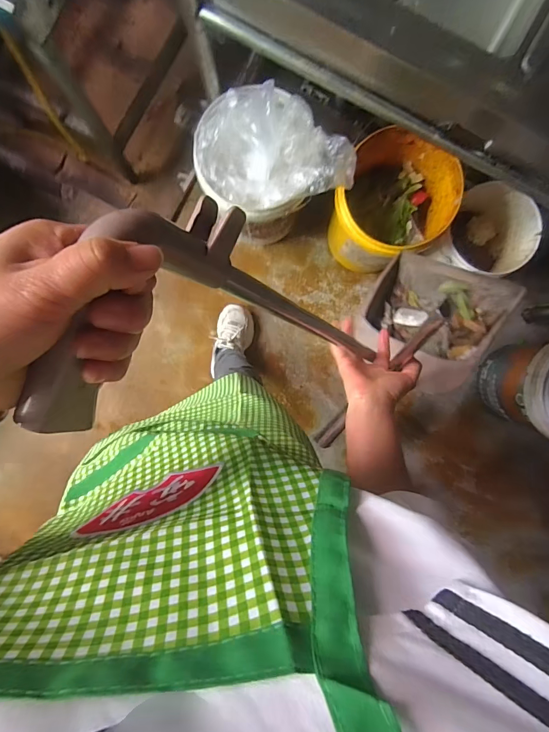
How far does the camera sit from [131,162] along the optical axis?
4.133ft

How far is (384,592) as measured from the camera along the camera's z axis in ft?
0.644

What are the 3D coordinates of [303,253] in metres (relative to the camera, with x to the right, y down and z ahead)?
(0.095, -0.373, 1.311)

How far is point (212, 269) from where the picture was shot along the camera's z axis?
234 millimetres

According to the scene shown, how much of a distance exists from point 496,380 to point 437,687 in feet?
4.075

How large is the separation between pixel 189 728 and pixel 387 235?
1171 millimetres

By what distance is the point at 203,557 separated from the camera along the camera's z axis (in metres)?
0.215

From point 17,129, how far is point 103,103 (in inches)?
11.37

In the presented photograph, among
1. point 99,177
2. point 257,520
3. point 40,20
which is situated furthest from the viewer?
point 99,177

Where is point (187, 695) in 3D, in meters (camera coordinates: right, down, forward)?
(-0.035, 0.132, 0.152)

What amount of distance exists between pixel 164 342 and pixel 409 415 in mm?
851

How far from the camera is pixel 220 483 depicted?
11.42 inches

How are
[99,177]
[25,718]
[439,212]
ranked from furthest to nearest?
1. [99,177]
2. [439,212]
3. [25,718]

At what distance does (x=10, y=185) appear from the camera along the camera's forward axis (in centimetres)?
132.5

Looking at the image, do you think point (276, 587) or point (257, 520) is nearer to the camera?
point (276, 587)

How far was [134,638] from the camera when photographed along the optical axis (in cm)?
17.4

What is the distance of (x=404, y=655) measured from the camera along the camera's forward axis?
0.164 meters

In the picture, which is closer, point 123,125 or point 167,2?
point 123,125

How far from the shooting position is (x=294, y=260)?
4.301ft

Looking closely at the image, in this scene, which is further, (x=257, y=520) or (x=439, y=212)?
(x=439, y=212)

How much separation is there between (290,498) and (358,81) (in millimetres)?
751

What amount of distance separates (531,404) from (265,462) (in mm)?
1006

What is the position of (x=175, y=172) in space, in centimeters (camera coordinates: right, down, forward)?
(-31.5, -61.3, 124.9)
